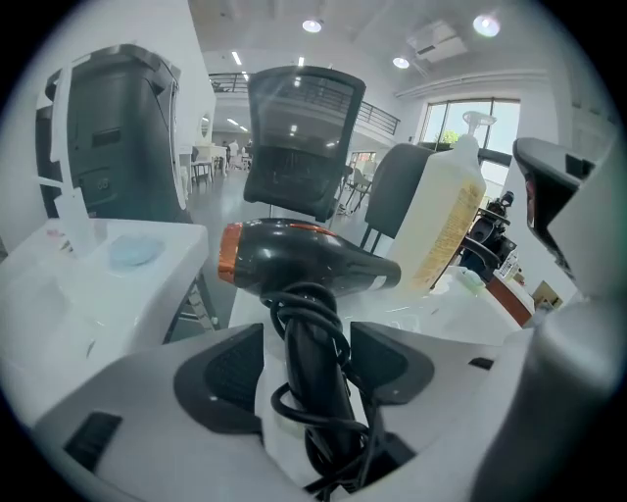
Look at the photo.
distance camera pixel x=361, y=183 2484 millimetres.
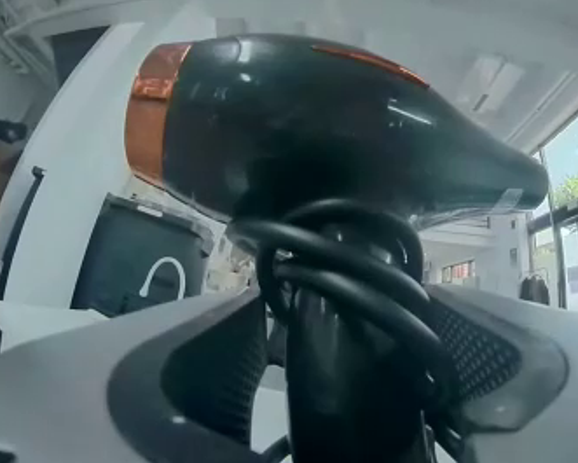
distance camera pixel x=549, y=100 3149 millimetres.
